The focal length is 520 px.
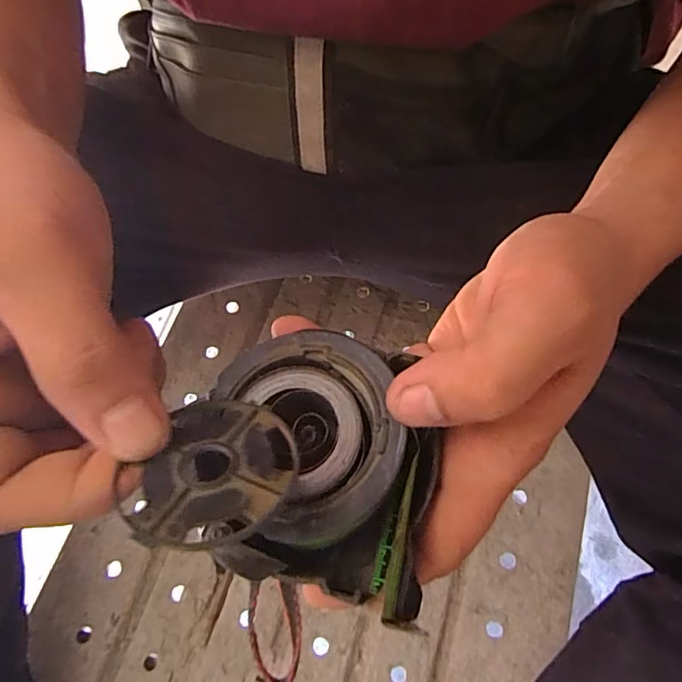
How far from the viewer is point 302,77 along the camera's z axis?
10.68 inches

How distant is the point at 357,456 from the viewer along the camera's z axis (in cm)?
15.6

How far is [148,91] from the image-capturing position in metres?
0.363

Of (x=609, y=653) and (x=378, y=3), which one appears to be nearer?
(x=378, y=3)

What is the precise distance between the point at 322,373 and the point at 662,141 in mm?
174

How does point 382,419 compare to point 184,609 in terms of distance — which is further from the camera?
point 184,609

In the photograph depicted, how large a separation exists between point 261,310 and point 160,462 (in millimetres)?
387

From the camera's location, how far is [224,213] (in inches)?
14.28

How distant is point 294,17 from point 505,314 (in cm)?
18.3

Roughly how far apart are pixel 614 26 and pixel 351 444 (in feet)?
1.041

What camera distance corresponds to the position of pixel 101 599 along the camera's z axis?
1.372 feet

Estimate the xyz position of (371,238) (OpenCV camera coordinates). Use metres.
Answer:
(0.020, -0.064, 0.324)

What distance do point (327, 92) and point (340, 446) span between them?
0.651 feet

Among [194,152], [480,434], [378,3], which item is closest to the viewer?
[480,434]

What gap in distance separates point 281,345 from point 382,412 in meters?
0.042

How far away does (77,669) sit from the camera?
0.399 m

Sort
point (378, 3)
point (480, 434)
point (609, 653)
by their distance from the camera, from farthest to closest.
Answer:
point (609, 653)
point (378, 3)
point (480, 434)

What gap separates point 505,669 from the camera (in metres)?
0.364

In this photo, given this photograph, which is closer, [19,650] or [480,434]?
[480,434]

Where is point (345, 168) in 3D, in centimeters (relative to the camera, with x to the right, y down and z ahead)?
(0.3, -9.9, 30.1)

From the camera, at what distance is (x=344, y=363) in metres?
0.168

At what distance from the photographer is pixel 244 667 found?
1.254 feet

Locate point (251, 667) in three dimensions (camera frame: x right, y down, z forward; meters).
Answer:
(-0.067, 0.246, 0.383)
